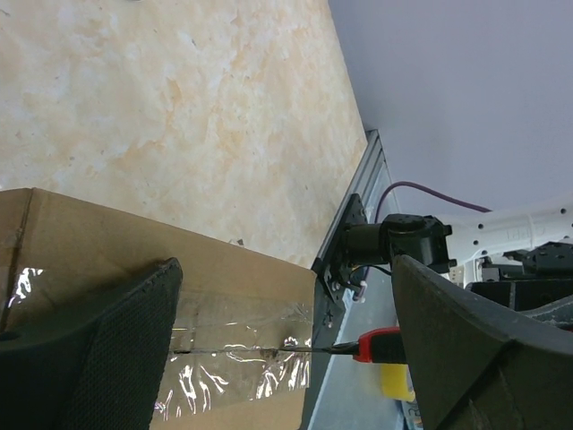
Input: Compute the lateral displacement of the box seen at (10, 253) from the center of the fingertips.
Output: 0.070 m left.
